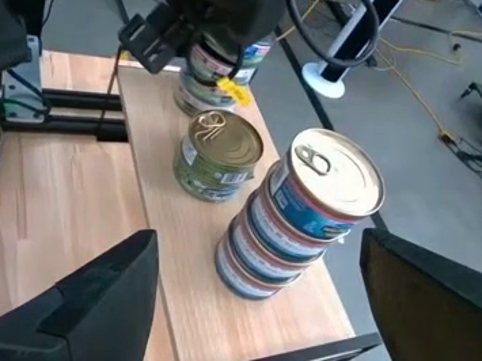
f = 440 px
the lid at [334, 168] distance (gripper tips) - 26 centimetres.
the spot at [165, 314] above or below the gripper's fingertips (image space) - Below.
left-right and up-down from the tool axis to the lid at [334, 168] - Right by 8 centimetres, down by 7 centimetres.
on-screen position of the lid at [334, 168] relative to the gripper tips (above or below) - Above.
